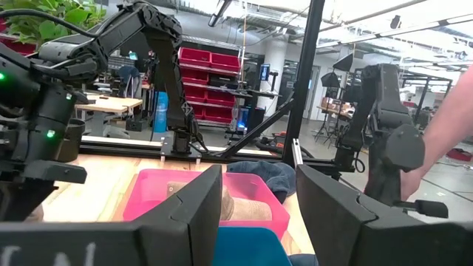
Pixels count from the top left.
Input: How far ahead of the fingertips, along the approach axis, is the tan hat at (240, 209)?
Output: 240mm
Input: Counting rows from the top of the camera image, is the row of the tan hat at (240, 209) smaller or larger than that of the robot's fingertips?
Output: larger
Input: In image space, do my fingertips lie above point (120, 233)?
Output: yes
